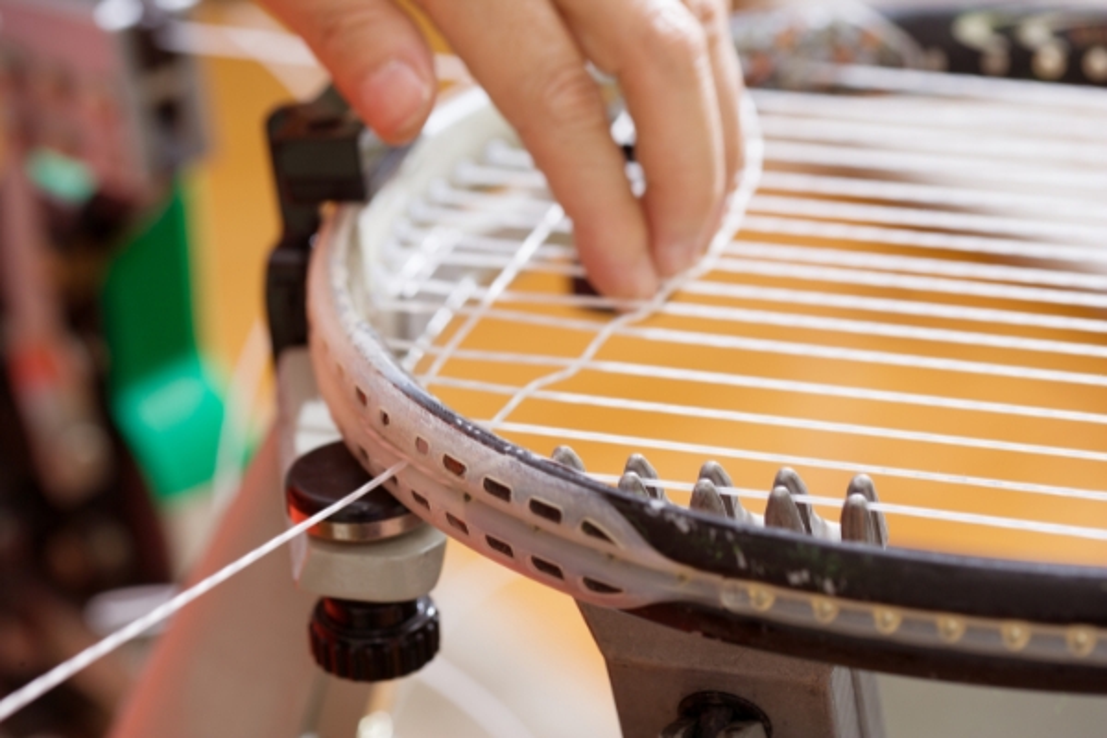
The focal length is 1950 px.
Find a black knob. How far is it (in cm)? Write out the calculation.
Location: (333, 488)
Opposite edges: (290, 469), (408, 530)
Size in pixels = √((408 - 290)² + (530 - 469)²) = 133 px
True size ≈ 3.0 cm
Depth = focal length × true size / size in pixels = 1950 × 3.0 / 133 = 44.0 cm
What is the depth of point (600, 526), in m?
0.392
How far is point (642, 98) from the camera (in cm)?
52.8
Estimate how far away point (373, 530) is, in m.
0.433
